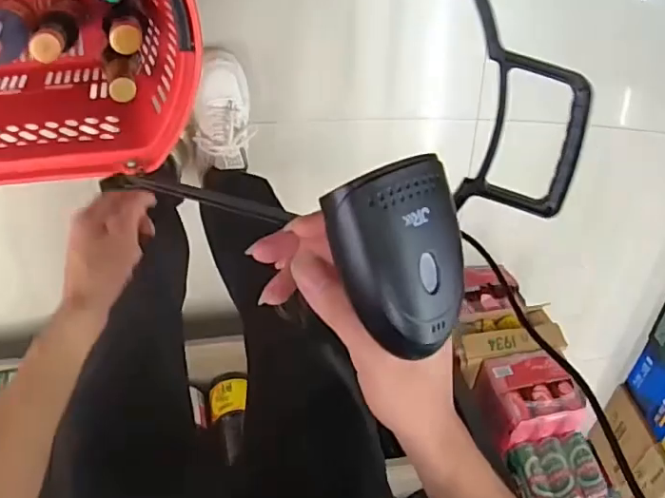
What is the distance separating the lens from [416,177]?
0.259 meters

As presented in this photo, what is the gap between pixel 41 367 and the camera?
392mm

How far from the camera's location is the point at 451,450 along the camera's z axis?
0.317 m

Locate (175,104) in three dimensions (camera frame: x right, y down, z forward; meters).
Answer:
(-0.178, -0.175, 0.667)

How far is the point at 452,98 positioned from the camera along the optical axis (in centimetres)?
107.7

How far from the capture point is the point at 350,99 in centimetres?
103.6

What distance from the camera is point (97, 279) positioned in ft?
1.476

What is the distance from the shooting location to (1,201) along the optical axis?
111.0cm

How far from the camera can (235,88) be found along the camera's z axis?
3.074 feet

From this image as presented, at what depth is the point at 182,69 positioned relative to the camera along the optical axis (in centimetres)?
64.4
